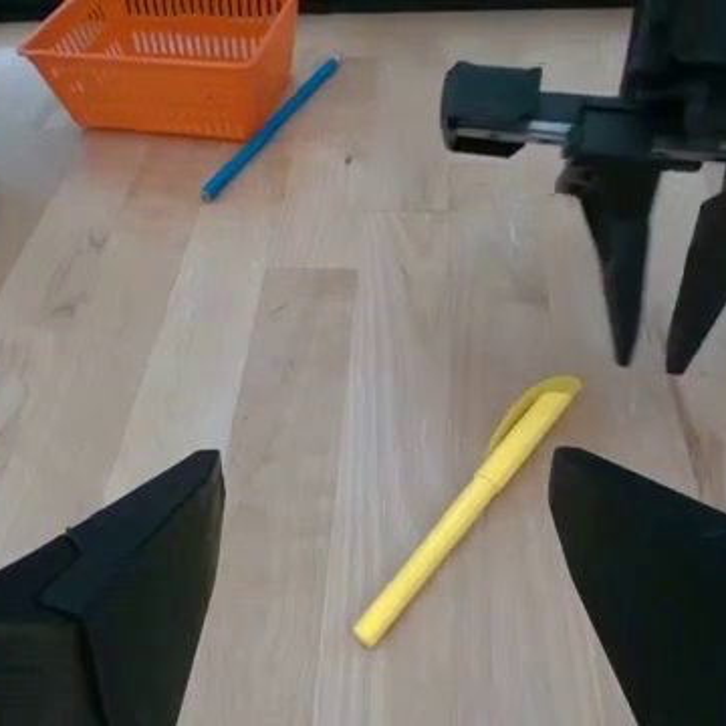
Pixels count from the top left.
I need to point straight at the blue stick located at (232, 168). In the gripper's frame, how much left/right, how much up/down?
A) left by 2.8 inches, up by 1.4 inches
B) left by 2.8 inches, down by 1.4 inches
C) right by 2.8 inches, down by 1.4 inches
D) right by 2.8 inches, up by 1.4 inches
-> A
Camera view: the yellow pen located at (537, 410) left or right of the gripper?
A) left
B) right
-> B
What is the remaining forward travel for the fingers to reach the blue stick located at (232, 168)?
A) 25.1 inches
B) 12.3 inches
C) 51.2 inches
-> B
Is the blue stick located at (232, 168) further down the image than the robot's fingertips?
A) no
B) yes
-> A
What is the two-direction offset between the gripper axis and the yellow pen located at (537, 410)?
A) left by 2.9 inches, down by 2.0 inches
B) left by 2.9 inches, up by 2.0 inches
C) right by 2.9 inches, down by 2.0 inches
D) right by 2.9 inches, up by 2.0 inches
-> C
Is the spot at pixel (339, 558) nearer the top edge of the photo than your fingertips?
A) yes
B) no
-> B
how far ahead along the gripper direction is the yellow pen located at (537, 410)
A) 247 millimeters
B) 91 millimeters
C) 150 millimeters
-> C
